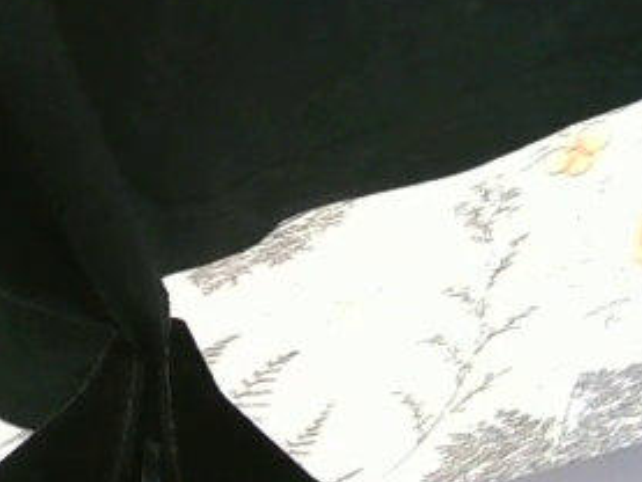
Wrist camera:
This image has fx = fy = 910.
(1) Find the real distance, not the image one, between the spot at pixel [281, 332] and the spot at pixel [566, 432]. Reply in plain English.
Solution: The spot at pixel [566, 432] lies at a distance from the spot at pixel [281, 332] of about 0.123 meters.
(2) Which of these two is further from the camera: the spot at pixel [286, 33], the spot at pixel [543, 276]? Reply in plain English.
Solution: Of the spot at pixel [286, 33] and the spot at pixel [543, 276], the more distant from the viewpoint is the spot at pixel [543, 276].
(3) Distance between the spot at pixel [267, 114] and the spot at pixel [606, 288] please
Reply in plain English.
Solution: Going straight from the spot at pixel [267, 114] to the spot at pixel [606, 288] covers 0.123 meters.
